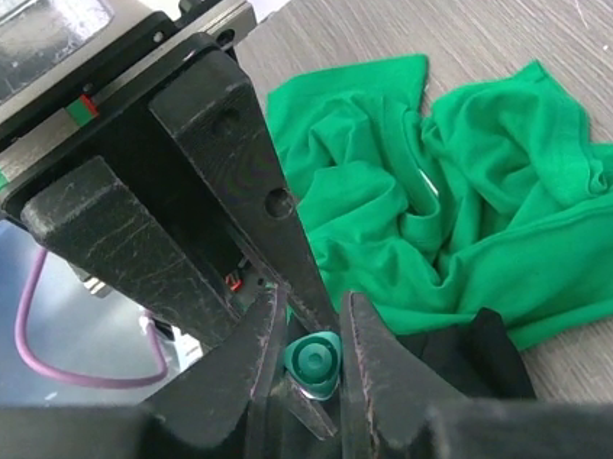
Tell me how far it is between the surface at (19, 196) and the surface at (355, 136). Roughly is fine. About 36 centimeters
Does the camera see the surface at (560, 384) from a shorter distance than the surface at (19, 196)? Nope
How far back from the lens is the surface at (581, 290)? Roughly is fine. About 37 centimeters
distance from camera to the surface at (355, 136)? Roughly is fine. About 48 centimeters
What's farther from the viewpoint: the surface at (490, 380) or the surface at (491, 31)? The surface at (491, 31)
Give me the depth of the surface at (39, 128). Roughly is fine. About 14 centimeters
